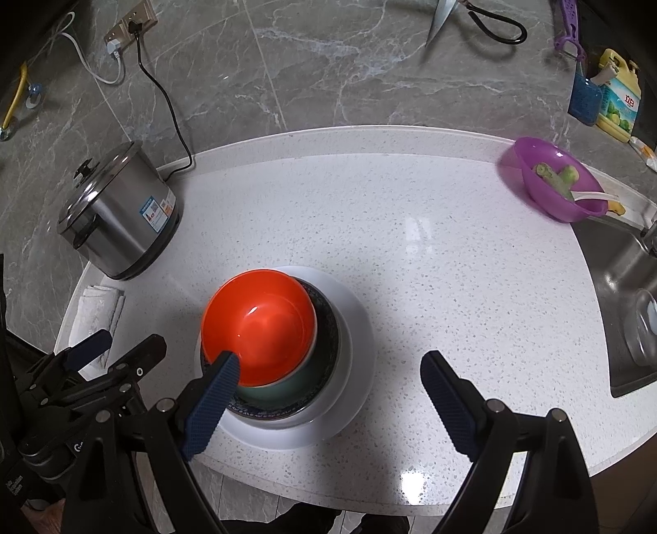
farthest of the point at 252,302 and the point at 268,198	The point at 268,198
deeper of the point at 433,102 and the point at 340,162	The point at 340,162
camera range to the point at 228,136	454mm
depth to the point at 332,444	212mm
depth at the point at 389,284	291mm
